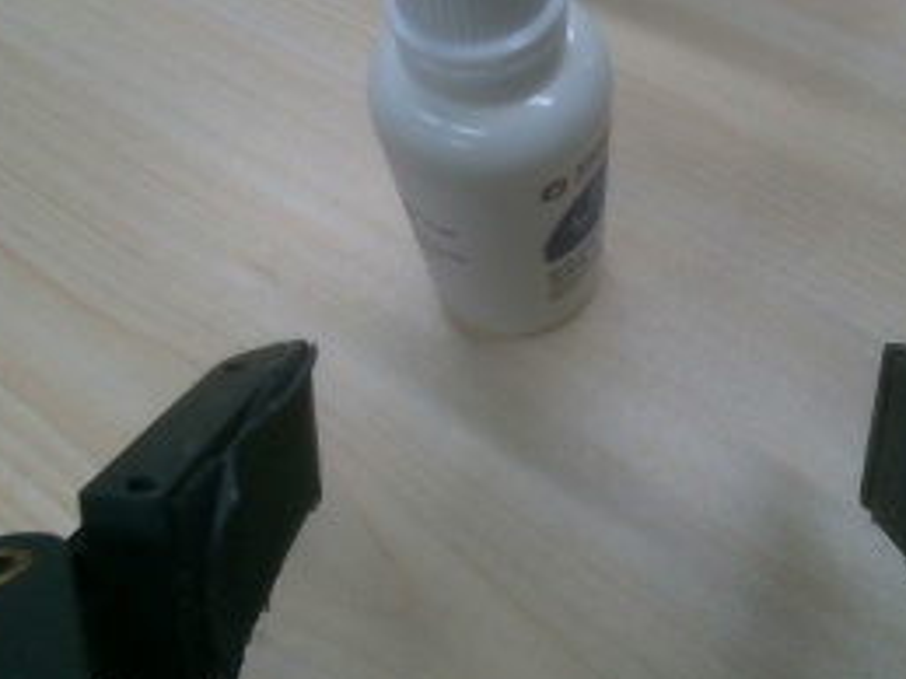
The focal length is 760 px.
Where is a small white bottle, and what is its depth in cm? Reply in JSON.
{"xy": [491, 78], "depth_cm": 7.9}
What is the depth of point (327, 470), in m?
0.128
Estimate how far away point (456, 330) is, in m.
0.136
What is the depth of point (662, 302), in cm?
13.4
